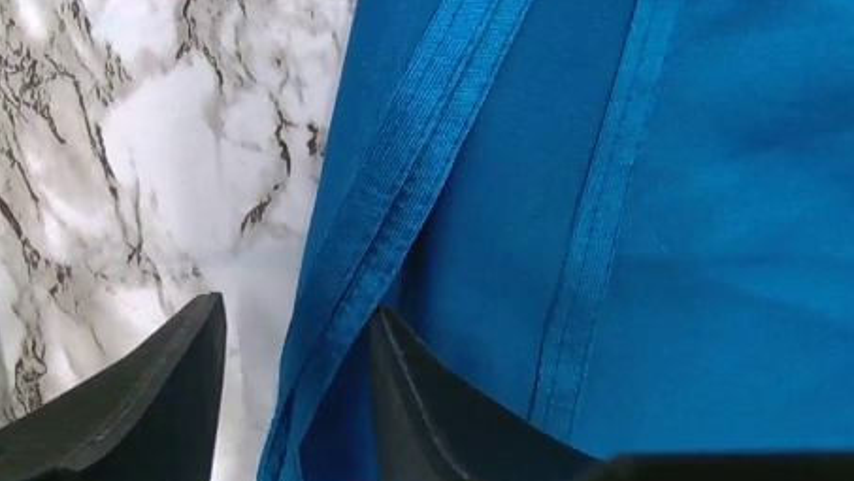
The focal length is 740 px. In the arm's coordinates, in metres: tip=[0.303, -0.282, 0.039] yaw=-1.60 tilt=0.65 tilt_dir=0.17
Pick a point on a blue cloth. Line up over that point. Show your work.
Blue cloth: at (624, 155)
Spot straight below the gripper: (290, 324)
Error right in the picture ≈ 0.063 m
Error up in the picture ≈ 0.034 m
Picture right, in the arm's axes = (cos(yaw), sin(yaw)) = (cos(-1.60), sin(-1.60)) = (-0.029, -1.000)
Picture up, in the arm's axes = (-sin(yaw), cos(yaw)) = (1.000, -0.029)
Move = error right * picture right + error up * picture up = 0.063 * (-0.029, -1.000) + 0.034 * (1.000, -0.029) = (0.032, -0.064) m
New position = tip + move = (0.303, -0.282) + (0.032, -0.064) = (0.335, -0.346) m
Length of the move = sqrt(0.032^2 + (-0.064)^2) = 0.072 m
Lined up before the move (within 0.02 m)? 0.072 >= 0.02, so no
